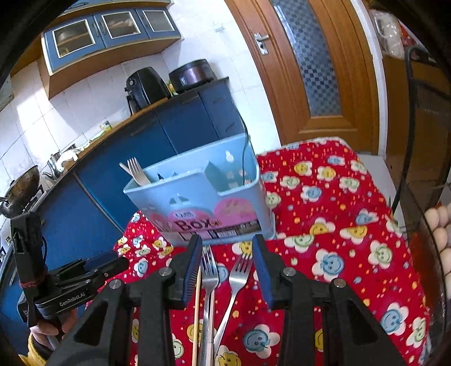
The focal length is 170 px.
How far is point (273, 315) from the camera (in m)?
0.151
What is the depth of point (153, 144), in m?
0.736
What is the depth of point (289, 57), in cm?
83.5
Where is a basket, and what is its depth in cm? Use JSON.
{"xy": [209, 191], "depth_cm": 18.9}
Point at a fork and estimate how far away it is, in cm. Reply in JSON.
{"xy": [238, 276], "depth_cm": 20.1}
